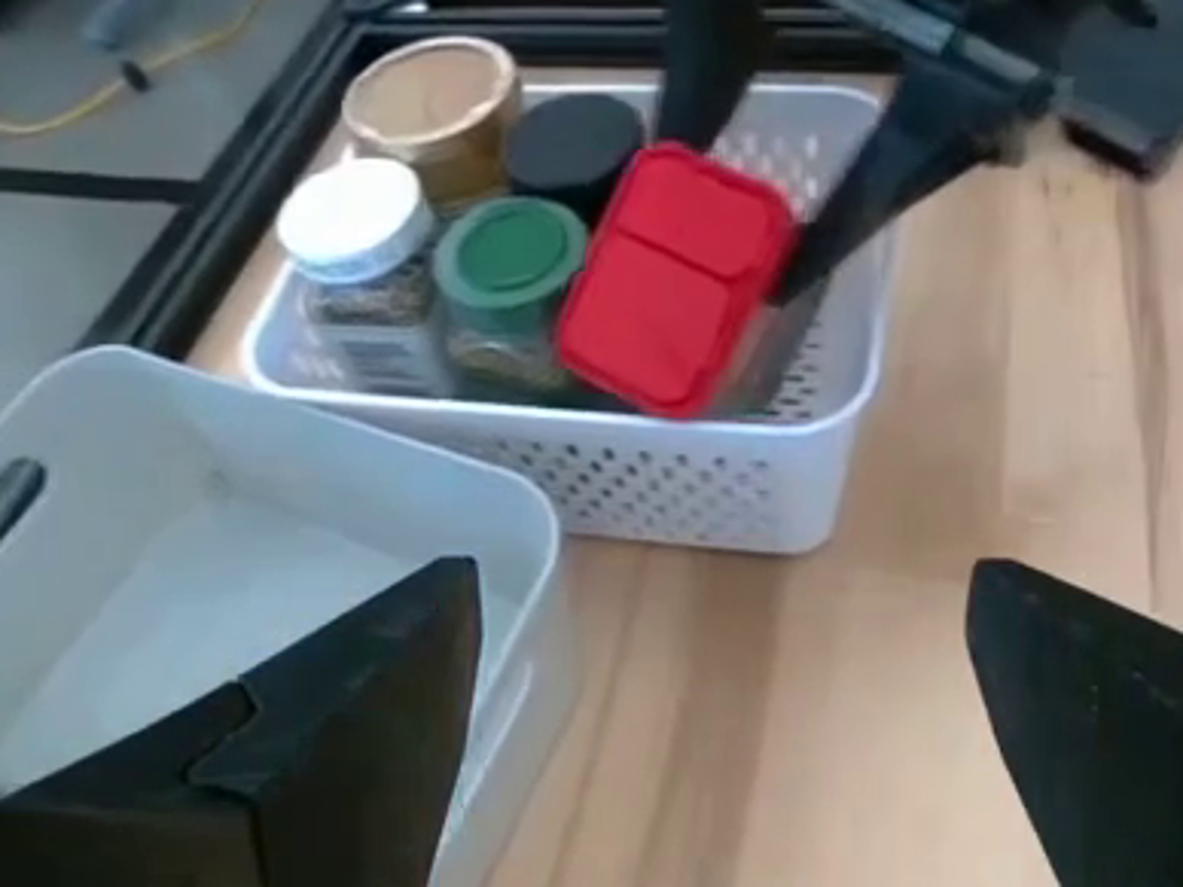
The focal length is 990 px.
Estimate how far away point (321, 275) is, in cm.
29.3
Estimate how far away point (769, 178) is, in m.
0.356
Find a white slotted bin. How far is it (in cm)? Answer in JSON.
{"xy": [230, 510], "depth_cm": 37.2}
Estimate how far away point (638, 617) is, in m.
0.327
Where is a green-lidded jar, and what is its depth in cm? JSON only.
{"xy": [507, 257], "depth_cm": 27.8}
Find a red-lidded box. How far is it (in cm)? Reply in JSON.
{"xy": [690, 245], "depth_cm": 25.1}
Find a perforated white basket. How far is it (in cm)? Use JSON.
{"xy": [711, 486], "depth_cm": 29.0}
